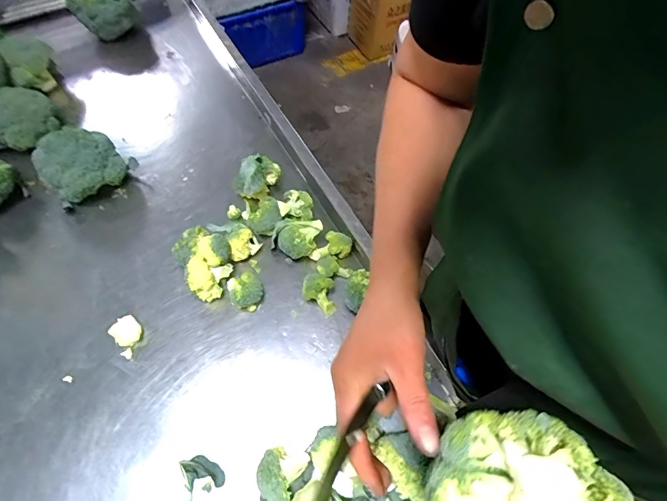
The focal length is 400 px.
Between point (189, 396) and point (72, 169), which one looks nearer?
point (189, 396)

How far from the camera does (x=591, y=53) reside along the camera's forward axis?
16.0 cm

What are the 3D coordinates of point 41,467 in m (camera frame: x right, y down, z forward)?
(-0.332, 0.246, 0.455)

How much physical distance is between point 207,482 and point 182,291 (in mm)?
246

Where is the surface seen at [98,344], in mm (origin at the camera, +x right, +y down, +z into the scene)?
(-310, 124, 528)

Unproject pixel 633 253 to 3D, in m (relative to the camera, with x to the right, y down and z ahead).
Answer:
(0.129, 0.001, 0.173)

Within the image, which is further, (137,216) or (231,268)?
(137,216)

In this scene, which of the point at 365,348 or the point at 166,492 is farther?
the point at 166,492

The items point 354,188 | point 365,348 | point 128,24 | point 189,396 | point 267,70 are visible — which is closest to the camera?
point 365,348

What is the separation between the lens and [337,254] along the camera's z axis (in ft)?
1.906

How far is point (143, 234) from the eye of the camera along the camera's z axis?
1.997 ft

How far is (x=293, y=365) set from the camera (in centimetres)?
52.5

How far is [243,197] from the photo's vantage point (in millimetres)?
637

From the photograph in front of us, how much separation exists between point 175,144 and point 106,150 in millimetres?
111

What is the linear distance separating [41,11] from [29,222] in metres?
0.528

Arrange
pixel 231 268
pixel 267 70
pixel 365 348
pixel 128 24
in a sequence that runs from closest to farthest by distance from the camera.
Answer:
pixel 365 348 → pixel 231 268 → pixel 128 24 → pixel 267 70

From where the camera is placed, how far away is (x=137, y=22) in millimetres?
870

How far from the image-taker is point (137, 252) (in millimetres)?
594

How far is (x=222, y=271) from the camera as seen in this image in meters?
0.550

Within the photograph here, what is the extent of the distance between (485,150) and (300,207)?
412mm

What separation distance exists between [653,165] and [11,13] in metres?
1.080

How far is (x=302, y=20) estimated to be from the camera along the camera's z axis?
1976mm

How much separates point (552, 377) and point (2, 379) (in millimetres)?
610
